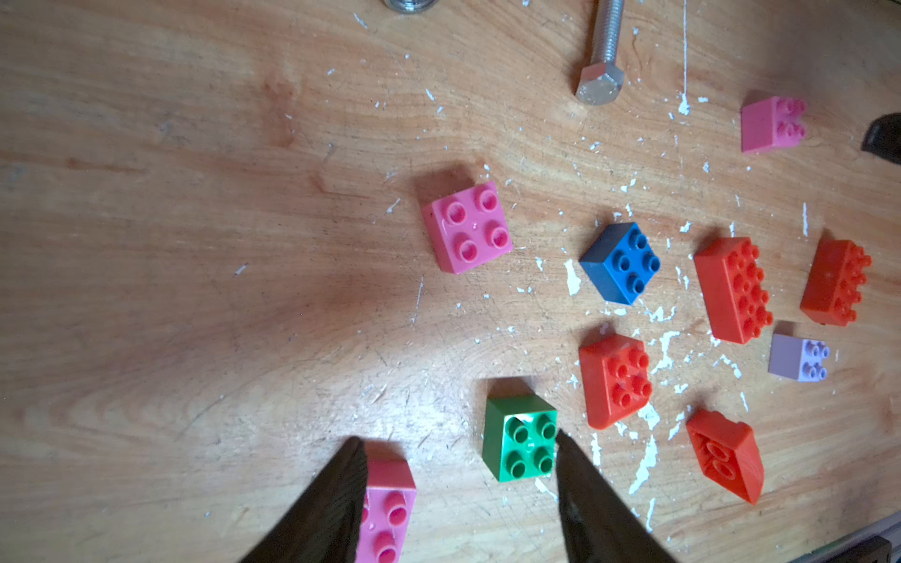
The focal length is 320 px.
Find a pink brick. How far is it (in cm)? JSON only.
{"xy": [464, 219], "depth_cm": 13.4}
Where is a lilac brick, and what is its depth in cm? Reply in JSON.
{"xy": [799, 356], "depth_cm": 24.9}
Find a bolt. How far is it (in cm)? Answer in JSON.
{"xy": [602, 80], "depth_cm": 16.4}
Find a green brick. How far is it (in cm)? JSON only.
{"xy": [521, 419], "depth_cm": 15.5}
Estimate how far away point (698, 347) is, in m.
0.231
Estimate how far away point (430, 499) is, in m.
0.160
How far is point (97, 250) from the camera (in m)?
0.110
